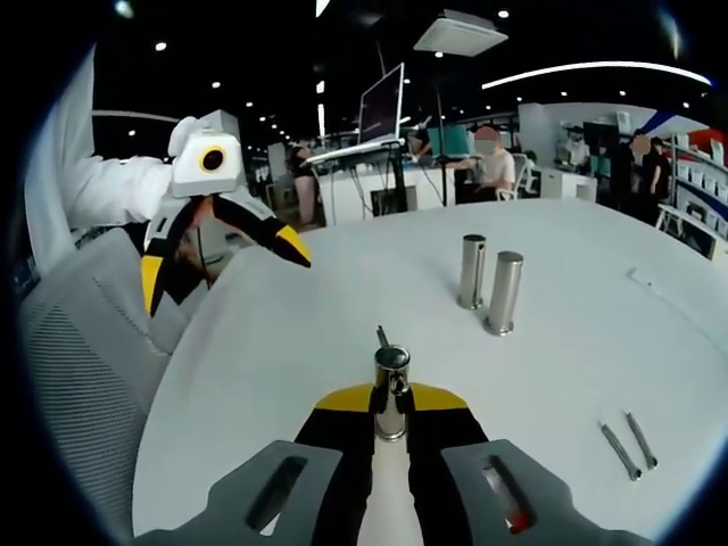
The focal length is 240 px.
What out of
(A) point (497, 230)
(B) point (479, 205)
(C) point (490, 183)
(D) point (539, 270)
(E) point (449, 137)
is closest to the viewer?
(D) point (539, 270)

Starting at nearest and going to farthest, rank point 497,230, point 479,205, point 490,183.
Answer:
point 497,230 → point 479,205 → point 490,183

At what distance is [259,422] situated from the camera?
4.78 inches

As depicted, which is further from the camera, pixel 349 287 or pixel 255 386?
pixel 349 287

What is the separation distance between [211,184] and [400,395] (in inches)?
9.65

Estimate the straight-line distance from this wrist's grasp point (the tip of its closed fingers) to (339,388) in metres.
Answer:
0.038

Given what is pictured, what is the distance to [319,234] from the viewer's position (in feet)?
1.529

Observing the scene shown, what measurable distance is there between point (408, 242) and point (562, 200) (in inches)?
27.05

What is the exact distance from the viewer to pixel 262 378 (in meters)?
0.157

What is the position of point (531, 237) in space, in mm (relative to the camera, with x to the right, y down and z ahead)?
(261, -70, 347)

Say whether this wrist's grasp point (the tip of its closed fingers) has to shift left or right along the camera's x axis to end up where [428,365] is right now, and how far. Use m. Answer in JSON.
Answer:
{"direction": "right", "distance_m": 0.031}

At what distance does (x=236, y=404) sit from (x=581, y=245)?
19.77 inches

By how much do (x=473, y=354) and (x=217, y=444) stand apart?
18.8 cm

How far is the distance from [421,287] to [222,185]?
23.7 centimetres

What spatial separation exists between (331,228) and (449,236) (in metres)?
0.250

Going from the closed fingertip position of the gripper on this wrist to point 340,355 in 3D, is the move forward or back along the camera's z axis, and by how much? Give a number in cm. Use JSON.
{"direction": "forward", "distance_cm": 5.0}

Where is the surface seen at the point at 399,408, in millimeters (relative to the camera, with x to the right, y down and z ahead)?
(10, 60, 100)

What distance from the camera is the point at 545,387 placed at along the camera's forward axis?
4.66 inches

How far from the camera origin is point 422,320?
202mm

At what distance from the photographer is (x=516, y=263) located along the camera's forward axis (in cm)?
14.2

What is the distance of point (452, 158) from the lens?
61.70 inches

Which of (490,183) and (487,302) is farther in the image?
(490,183)

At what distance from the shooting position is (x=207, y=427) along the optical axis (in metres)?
0.112

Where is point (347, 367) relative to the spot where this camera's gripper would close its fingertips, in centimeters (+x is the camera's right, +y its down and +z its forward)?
(-2.5, 0.2, 3.8)

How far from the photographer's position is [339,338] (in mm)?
193

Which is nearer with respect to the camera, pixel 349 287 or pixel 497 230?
pixel 349 287

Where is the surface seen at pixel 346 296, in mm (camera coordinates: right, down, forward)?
(-33, 18, 250)
